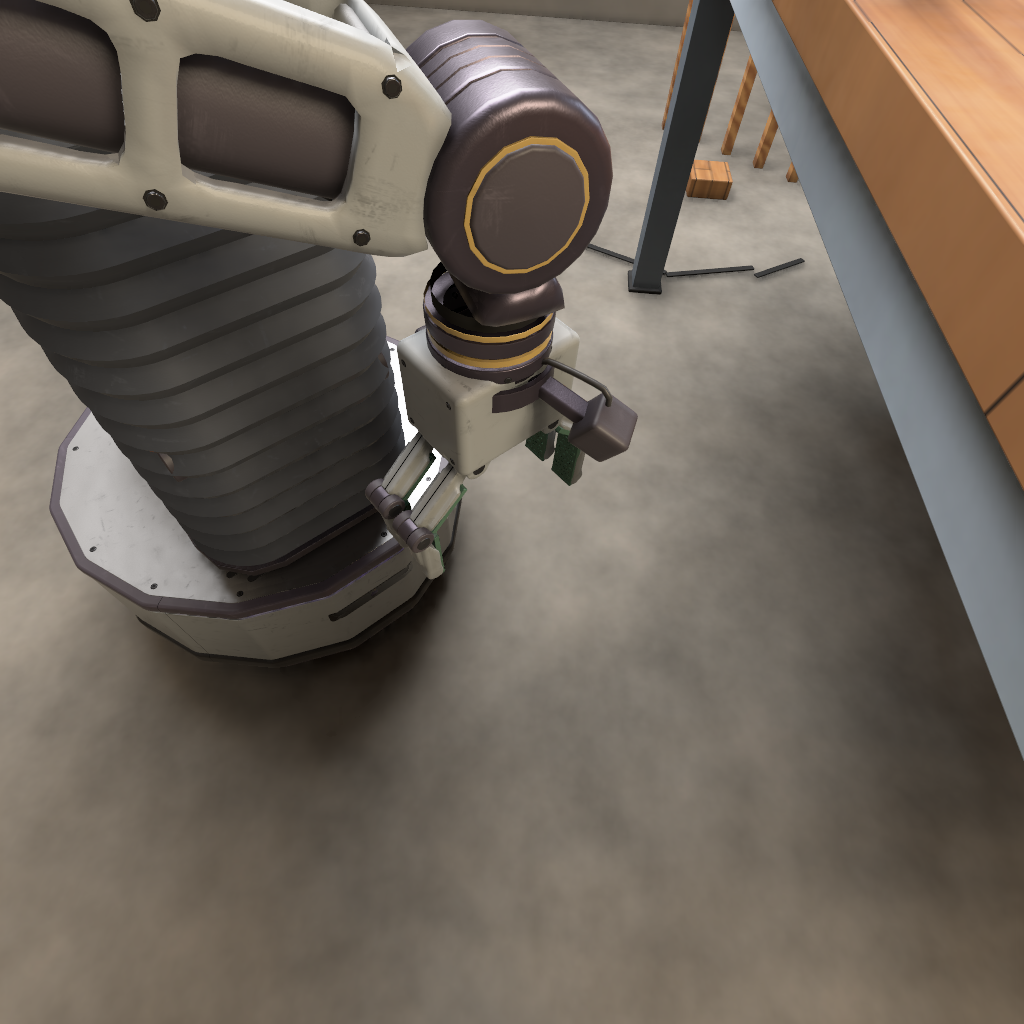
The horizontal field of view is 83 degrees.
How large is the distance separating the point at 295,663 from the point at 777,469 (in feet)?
3.320

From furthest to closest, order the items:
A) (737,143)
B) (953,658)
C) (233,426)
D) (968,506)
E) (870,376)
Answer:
(737,143)
(870,376)
(953,658)
(233,426)
(968,506)

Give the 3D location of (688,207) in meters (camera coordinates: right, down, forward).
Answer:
(0.555, -0.957, 1.819)

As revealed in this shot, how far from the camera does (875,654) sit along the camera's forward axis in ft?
3.278

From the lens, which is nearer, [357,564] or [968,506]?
[968,506]

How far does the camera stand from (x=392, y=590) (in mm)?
872

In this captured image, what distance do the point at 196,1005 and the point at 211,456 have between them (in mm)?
679

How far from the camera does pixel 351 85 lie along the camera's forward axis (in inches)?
6.35

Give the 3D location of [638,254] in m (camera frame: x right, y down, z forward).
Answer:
(0.328, -0.668, 1.501)

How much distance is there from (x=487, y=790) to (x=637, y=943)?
27.1 centimetres

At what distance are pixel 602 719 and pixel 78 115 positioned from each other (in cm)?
92.0

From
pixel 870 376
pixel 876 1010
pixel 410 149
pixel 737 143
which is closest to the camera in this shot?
pixel 410 149

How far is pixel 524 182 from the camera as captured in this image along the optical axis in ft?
0.638

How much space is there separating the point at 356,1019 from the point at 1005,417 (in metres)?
0.901

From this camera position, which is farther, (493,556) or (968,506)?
(493,556)

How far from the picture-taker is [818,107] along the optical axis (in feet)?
1.545

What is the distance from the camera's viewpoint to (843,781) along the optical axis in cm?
88.1

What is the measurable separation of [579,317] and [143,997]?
148.5cm

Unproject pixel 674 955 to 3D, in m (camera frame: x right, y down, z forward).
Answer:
(0.212, 0.578, 0.754)

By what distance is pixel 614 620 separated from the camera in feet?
3.340

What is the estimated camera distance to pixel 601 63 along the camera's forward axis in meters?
2.462

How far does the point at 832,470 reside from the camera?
4.035 ft

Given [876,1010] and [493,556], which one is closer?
[876,1010]
